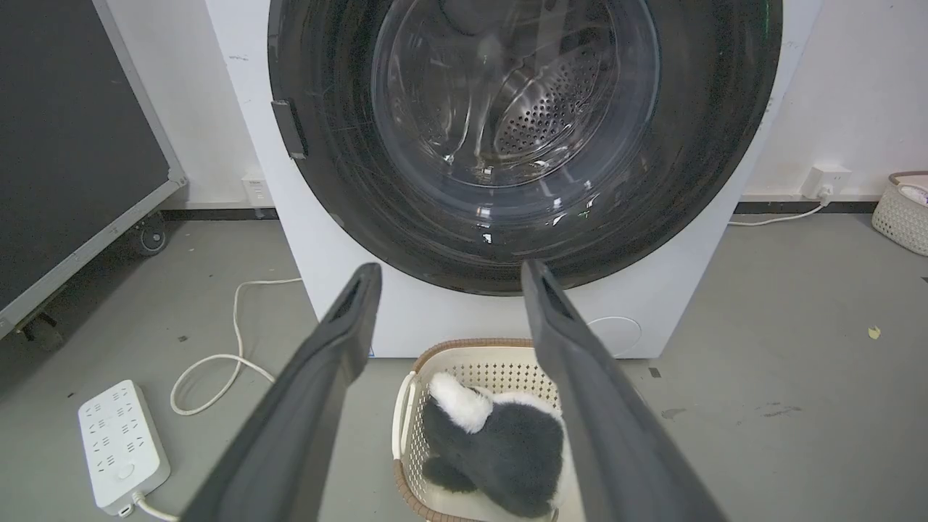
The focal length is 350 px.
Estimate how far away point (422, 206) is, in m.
0.449
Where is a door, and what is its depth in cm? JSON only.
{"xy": [325, 110], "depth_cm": 36.9}
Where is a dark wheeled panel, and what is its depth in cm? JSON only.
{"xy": [72, 145], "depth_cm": 73.9}
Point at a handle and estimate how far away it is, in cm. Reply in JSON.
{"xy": [291, 128], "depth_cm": 36.0}
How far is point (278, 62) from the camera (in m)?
0.331
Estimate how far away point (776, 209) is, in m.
1.034
